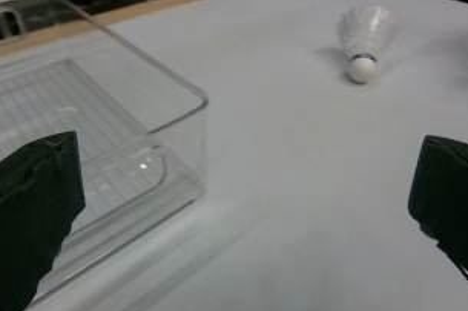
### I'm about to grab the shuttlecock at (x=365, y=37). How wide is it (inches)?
1.8 inches

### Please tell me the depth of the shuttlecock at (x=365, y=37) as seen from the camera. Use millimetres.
342 millimetres

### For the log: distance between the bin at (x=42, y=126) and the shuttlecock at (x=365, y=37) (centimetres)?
32.3 centimetres

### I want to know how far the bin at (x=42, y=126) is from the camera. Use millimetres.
284 millimetres

